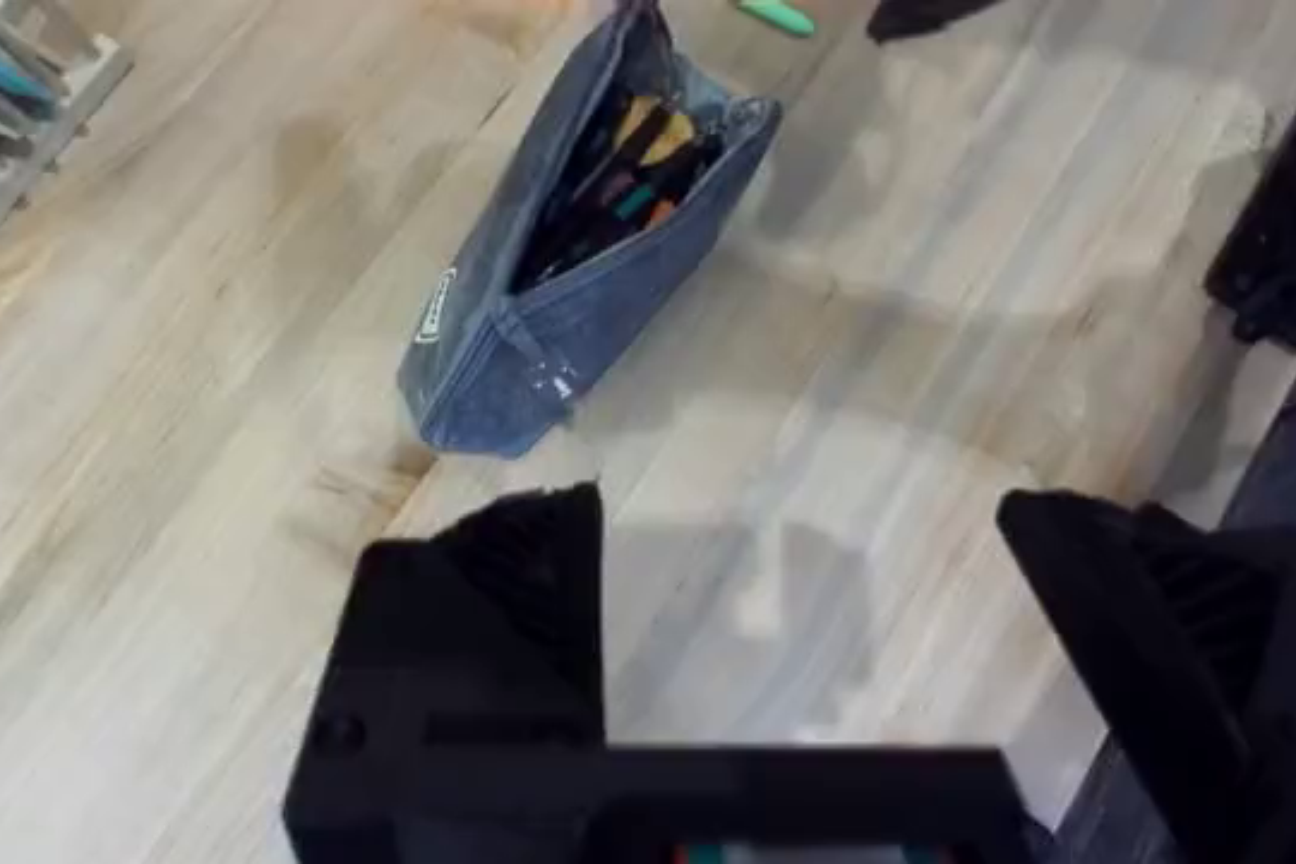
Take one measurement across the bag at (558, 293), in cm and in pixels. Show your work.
Actual span ≈ 23.0 cm
Opposite edges: (468, 450), (690, 65)
Apparent span = √((690 − 468)² + (450 − 65)²) = 444 px
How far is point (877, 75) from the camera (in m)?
0.499
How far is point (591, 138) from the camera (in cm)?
43.5
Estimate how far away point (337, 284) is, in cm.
46.1
